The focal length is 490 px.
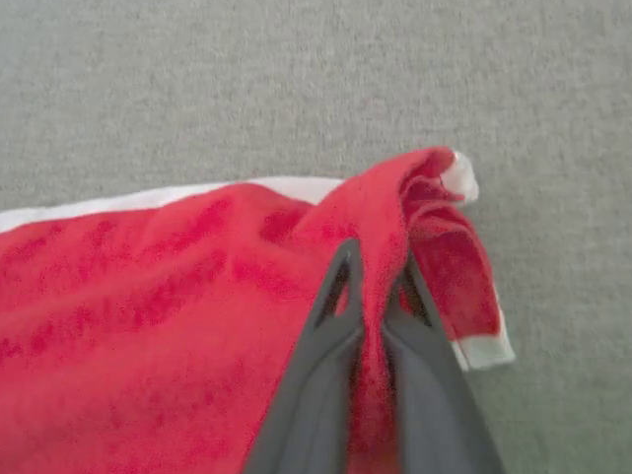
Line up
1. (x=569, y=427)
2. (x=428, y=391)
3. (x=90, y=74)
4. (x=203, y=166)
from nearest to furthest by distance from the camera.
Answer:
(x=428, y=391)
(x=569, y=427)
(x=203, y=166)
(x=90, y=74)

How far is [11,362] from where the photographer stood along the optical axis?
0.155 m

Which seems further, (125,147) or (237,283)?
(125,147)

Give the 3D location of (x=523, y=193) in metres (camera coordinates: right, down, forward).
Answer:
(0.062, -0.013, 0.141)

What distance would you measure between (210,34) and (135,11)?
0.146ft

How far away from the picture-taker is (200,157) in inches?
6.98

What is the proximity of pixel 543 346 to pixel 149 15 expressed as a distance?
200 mm

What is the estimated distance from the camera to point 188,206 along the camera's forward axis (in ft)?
0.514

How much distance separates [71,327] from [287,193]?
74mm

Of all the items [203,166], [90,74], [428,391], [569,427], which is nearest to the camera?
[428,391]

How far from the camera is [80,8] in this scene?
0.742 ft

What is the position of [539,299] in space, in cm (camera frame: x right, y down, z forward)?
(6.3, 1.8, 13.3)

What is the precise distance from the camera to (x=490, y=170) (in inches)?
5.75

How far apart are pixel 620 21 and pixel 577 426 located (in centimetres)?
13.0

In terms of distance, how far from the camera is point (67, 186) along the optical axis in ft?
0.625

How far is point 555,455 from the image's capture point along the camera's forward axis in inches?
4.89

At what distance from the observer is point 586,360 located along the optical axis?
0.126m

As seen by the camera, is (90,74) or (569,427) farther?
(90,74)

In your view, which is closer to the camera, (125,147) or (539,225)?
(539,225)

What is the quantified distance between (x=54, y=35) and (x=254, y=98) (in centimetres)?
11.2

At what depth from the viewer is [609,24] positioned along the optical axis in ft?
0.489

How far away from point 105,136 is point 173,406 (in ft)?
0.368

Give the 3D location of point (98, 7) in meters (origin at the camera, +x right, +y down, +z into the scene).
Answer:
(-0.099, -0.104, 0.222)
